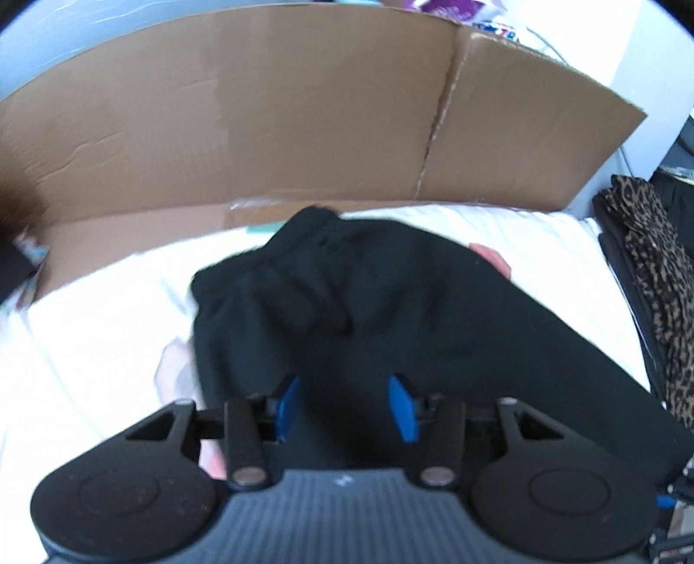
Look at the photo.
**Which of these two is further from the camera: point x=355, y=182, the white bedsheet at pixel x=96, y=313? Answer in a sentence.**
As for point x=355, y=182 and the white bedsheet at pixel x=96, y=313, the farther away is point x=355, y=182.

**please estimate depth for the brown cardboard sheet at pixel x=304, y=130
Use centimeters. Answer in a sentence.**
The distance between the lens and the brown cardboard sheet at pixel x=304, y=130 is 27.0 centimeters.

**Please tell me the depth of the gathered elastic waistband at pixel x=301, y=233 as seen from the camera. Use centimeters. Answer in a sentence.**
In this image, the depth of the gathered elastic waistband at pixel x=301, y=233 is roughly 23.6 centimeters.

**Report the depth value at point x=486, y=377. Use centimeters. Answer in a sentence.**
In camera coordinates, point x=486, y=377 has a depth of 22.3 centimeters.

